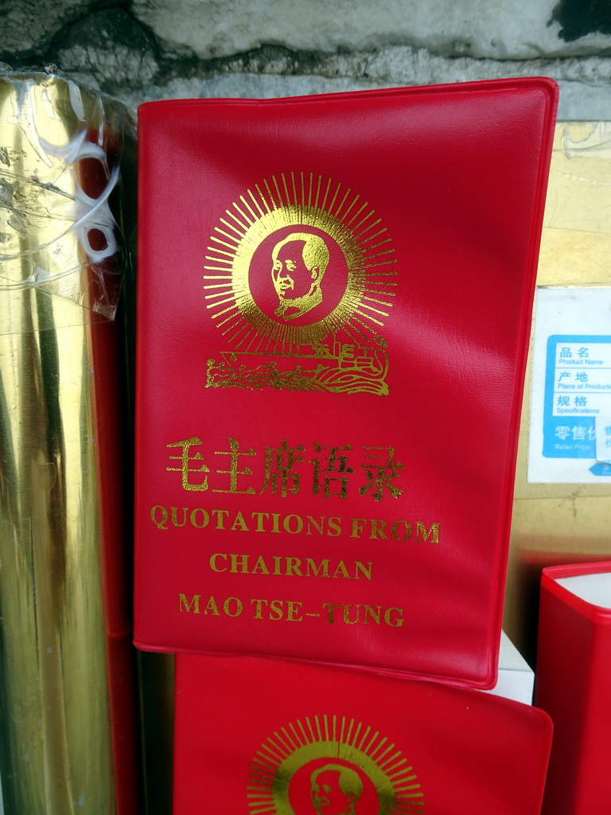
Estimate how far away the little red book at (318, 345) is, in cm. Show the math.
Edges: (345, 92), (345, 667)
Real span ≈ 13.4 cm
Span in the image = 667 - 92 = 575 px
Focal length ≈ 690 px
Distance from the camera = focal length · real span / span in the image = 690 · 13.4 / 575 = 16.1 cm
